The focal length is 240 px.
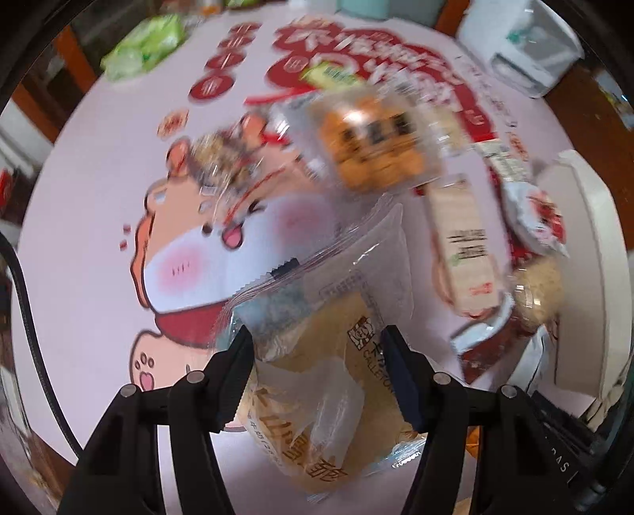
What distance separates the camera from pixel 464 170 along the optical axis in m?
0.21

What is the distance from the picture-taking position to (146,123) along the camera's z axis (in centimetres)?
18.5

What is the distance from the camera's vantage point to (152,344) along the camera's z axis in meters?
0.15

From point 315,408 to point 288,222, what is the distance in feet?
0.41

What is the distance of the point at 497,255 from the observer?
0.19 m

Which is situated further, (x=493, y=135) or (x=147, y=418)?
(x=493, y=135)

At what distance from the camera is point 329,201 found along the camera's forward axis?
183mm

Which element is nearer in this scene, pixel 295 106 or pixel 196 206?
pixel 295 106

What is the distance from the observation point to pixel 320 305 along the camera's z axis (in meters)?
0.11

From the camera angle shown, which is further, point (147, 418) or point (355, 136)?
point (355, 136)

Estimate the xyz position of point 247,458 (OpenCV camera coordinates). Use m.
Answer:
(-0.051, 0.142, 0.136)

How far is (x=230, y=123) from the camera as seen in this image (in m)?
0.19

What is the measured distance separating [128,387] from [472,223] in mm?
253

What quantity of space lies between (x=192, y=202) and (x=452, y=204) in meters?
0.22

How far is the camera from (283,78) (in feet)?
0.70

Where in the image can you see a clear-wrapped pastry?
(317, 396)

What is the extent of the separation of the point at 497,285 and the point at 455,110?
0.24 m

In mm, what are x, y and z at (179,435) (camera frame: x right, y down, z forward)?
(-36, 44, 46)
